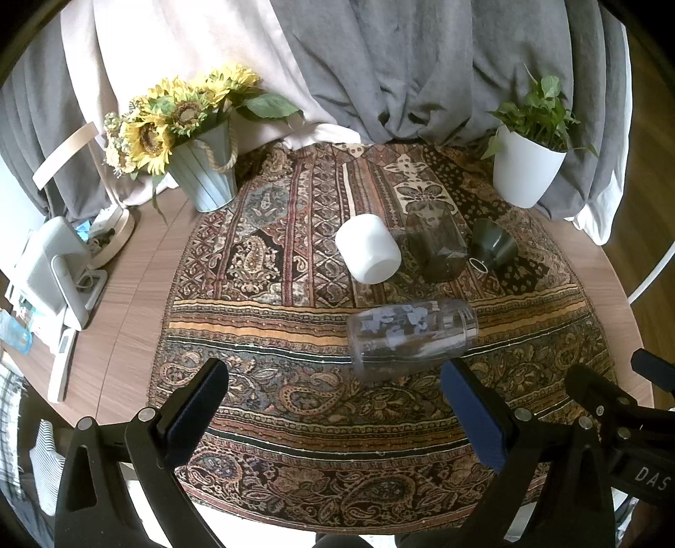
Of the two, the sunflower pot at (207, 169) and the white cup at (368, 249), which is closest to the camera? the white cup
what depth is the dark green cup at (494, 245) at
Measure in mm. around 282 millimetres
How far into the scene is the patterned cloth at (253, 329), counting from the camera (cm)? around 29.1 centimetres
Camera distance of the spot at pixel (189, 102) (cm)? around 24.4 centimetres
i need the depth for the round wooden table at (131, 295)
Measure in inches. around 13.1 inches
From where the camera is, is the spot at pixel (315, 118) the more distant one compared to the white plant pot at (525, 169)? yes
